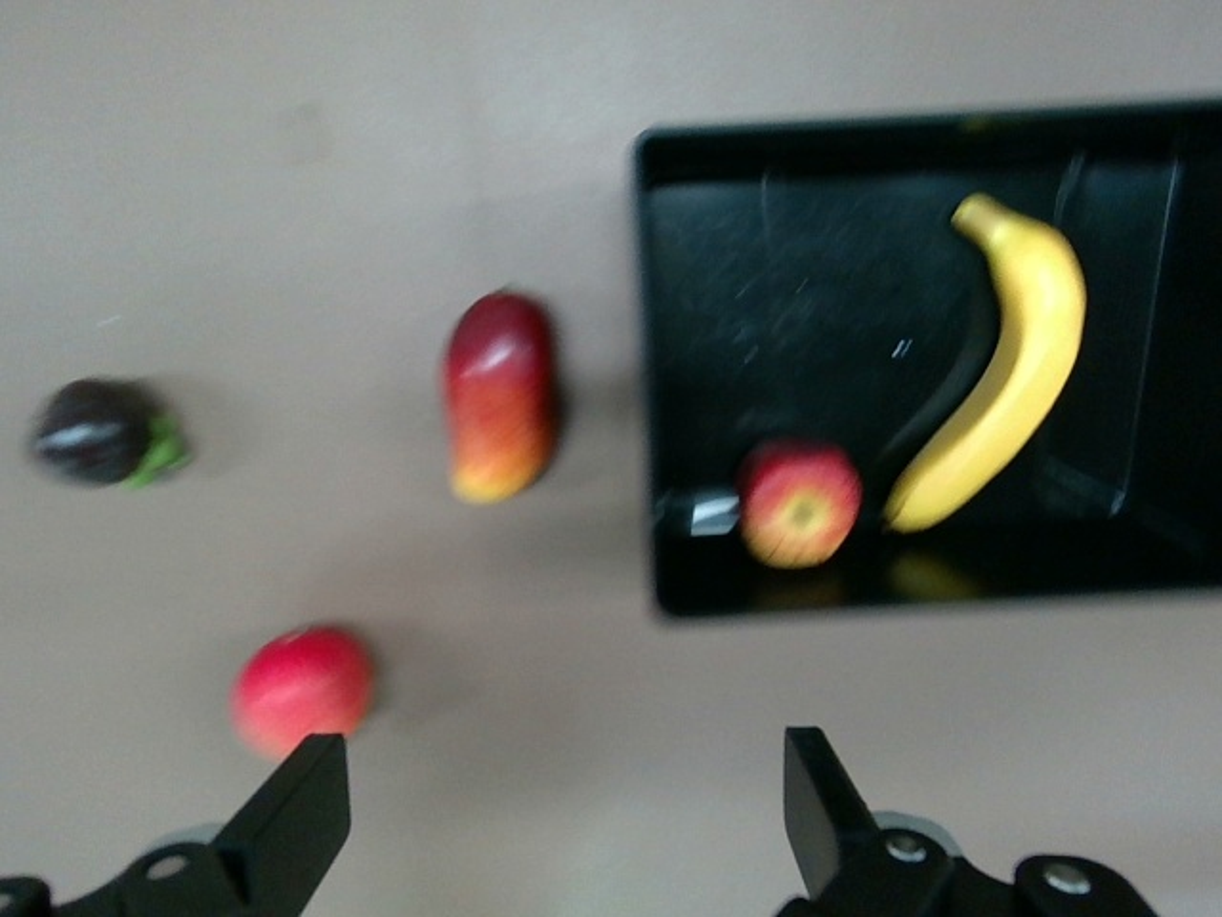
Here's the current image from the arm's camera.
Operator: Determine whether the small red apple at x=799, y=488 is wider than 0.1 m.
[1] No [2] Yes
Robot: [1]
Operator: Any idea how far the small red apple at x=799, y=488 is from the curved yellow banana at x=1033, y=262?
[1] 0.174 m [2] 0.771 m [3] 0.367 m
Robot: [1]
